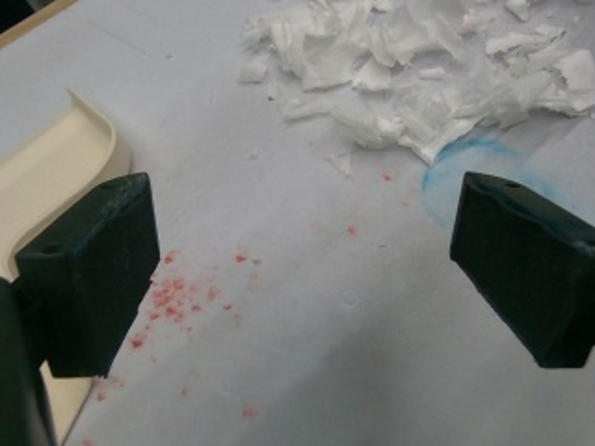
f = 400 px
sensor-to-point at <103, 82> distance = 262 millimeters
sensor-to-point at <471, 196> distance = 93 millimeters
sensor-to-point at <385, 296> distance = 139 millimeters
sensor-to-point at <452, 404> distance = 116 millimeters
